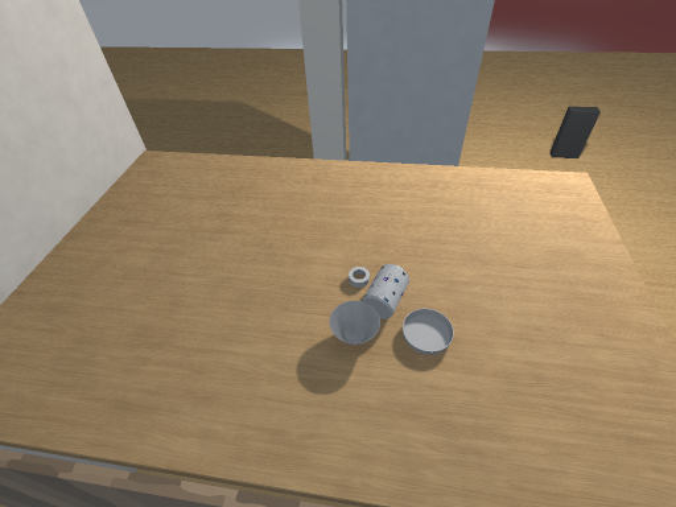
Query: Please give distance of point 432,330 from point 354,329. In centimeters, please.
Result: 17.0 cm
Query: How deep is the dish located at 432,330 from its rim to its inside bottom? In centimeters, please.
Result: 1.9 cm
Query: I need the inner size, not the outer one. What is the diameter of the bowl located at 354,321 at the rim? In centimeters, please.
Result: 10.4 cm
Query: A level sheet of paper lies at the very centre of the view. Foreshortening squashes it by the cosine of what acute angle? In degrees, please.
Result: 44 degrees
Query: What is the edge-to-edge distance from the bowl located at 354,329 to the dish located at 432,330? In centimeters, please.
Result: 5.7 cm
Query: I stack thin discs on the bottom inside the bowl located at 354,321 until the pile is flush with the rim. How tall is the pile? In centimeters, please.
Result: 5.0 cm
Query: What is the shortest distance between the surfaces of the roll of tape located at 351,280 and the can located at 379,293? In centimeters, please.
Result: 2.3 cm
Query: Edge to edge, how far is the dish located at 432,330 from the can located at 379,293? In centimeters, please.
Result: 2.7 cm
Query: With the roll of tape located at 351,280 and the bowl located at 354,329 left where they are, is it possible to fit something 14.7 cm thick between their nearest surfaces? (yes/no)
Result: no
